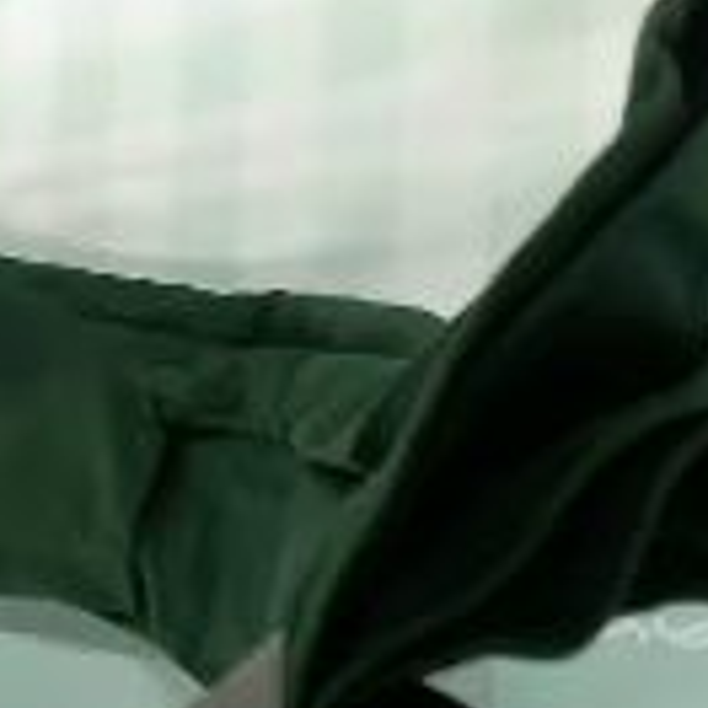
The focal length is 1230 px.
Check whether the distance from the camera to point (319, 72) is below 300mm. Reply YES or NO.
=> NO
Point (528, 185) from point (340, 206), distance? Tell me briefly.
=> 84mm or so.
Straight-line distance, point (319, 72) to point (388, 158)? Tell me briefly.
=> The distance is about 54mm.
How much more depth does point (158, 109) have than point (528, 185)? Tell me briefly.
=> Roughly 105mm farther from the camera.
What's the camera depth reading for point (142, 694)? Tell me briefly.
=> Roughly 541mm from the viewpoint.
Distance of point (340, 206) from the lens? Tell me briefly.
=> I'd estimate 517mm.
